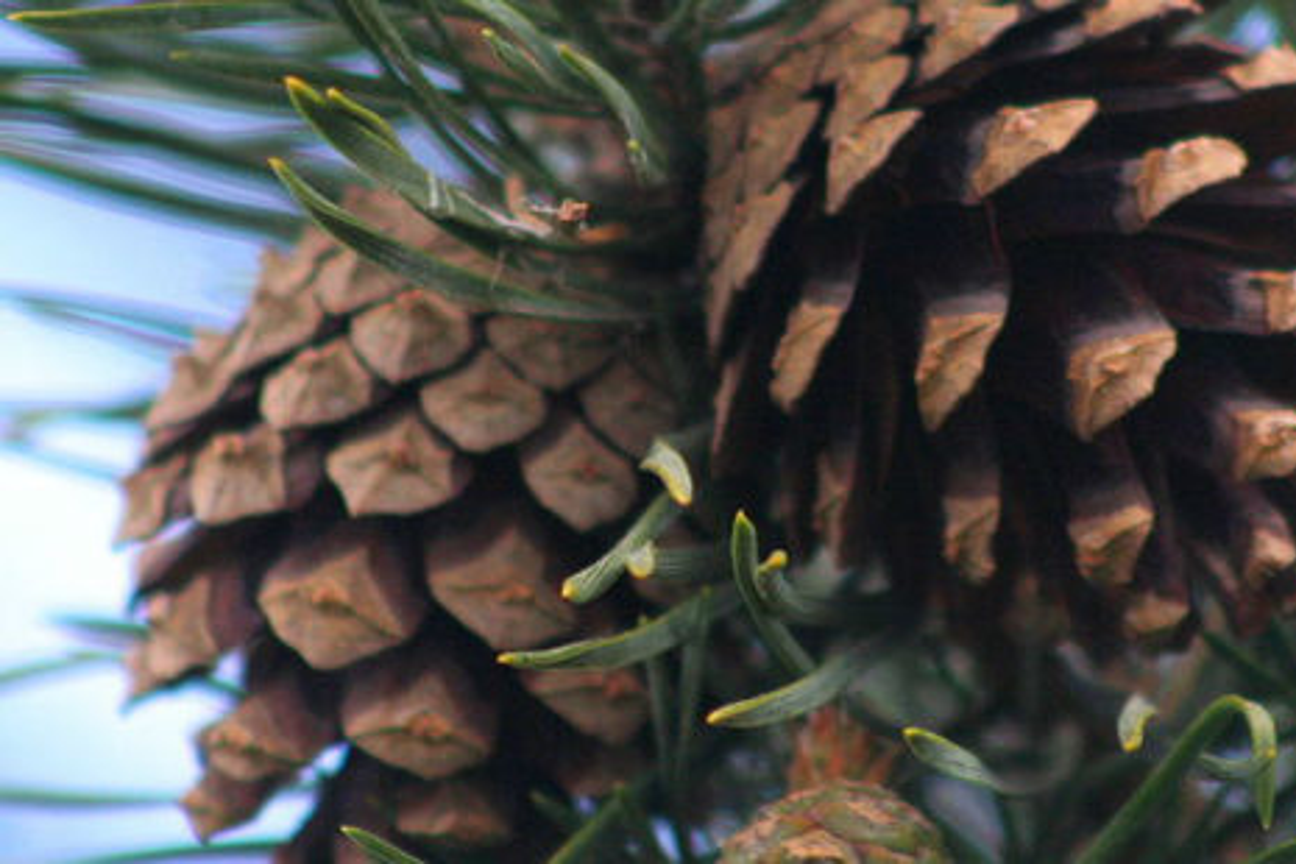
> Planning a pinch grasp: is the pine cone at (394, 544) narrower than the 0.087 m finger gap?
Yes
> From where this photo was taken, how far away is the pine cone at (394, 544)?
207 mm
